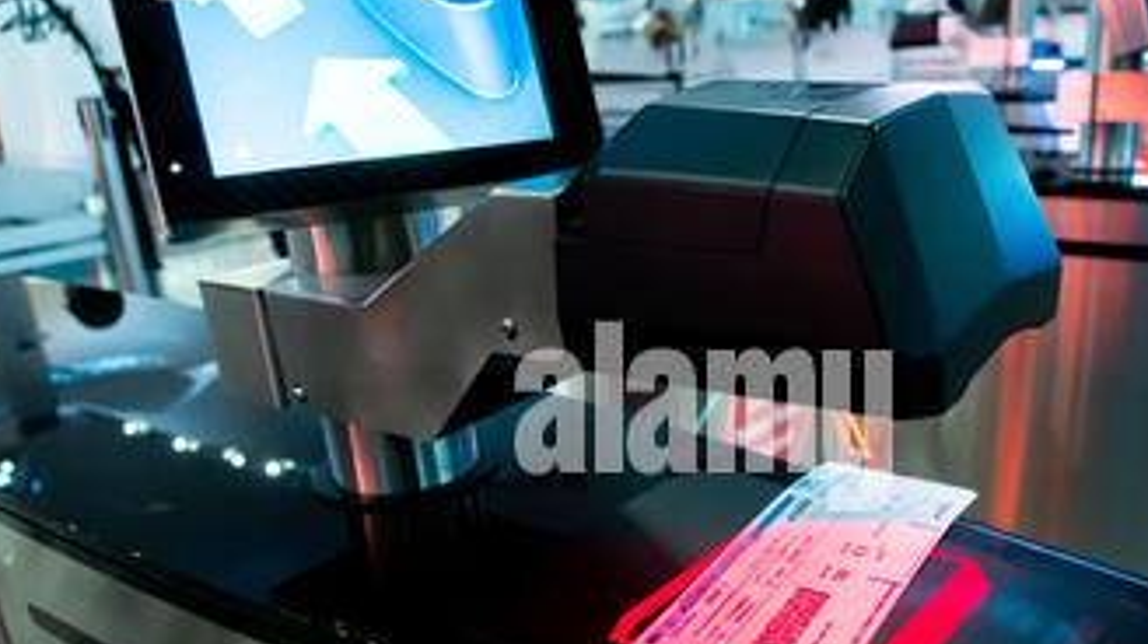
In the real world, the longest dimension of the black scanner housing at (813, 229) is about 19 cm.
